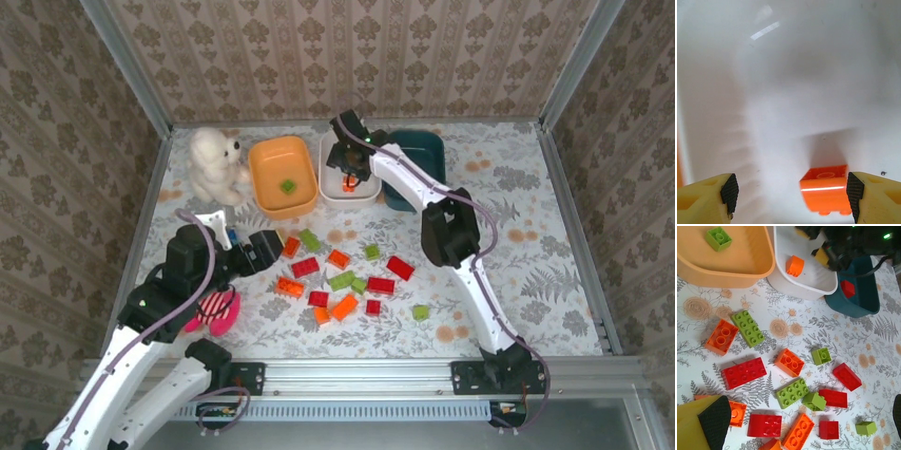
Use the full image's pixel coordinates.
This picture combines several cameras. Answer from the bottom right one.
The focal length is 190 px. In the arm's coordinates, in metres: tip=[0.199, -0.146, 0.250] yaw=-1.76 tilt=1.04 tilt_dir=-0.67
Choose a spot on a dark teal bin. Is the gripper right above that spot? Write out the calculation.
Dark teal bin: pixel (858, 307)
Going straight down, the gripper lands at: (705, 414)
Error right in the picture ≈ 0.276 m
Error up in the picture ≈ 0.237 m
Picture right, in the arm's axes = (cos(yaw), sin(yaw)) = (cos(-1.76), sin(-1.76)) = (-0.188, -0.982)
Picture up, in the arm's axes = (-sin(yaw), cos(yaw)) = (0.982, -0.188)
Move = error right × picture right + error up × picture up = 0.276 × (-0.188, -0.982) + 0.237 × (0.982, -0.188) = (0.181, -0.316) m
Goal = tip + move = (0.199, -0.146) + (0.181, -0.316) = (0.380, -0.462) m
Length of the move = √(0.181² + (-0.316)²) = 0.364 m
Lined up (within 0.02 m)? 0.364 ≥ 0.02, so no
